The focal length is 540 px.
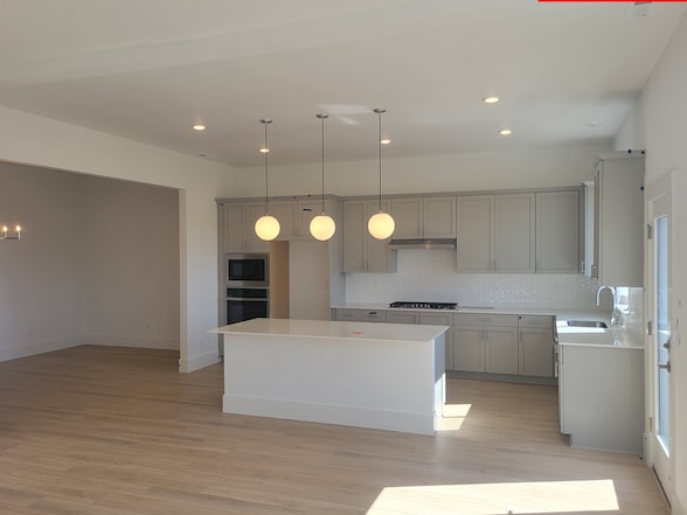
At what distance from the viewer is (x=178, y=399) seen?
5.84 m

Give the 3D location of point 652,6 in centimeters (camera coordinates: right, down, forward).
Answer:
(162, -132, 282)

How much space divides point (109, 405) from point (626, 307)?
5.31 m

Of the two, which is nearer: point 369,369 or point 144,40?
point 144,40

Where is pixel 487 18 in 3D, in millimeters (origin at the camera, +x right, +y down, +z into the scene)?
(793, -1316, 2959)

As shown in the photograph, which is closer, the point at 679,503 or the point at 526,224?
the point at 679,503

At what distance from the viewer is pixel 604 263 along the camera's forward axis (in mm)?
4252

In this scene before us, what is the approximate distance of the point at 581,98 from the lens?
15.1ft

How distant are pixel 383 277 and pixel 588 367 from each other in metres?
3.70

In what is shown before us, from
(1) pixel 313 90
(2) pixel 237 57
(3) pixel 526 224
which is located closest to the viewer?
(2) pixel 237 57

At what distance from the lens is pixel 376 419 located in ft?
15.8

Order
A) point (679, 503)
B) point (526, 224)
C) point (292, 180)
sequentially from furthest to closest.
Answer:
point (292, 180)
point (526, 224)
point (679, 503)

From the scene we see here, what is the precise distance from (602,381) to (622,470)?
67 centimetres

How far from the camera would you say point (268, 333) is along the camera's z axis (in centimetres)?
498

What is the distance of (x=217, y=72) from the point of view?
3.92 metres

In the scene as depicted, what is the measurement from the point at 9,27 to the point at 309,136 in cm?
322

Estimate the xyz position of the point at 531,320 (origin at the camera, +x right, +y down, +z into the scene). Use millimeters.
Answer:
(2209, 743, 6318)

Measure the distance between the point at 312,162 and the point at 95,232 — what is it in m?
4.32

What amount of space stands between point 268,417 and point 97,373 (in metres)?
3.26

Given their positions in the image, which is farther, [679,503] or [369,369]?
[369,369]

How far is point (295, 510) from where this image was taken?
329 cm

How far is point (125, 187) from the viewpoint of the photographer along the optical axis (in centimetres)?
923

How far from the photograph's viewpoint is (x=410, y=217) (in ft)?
23.4
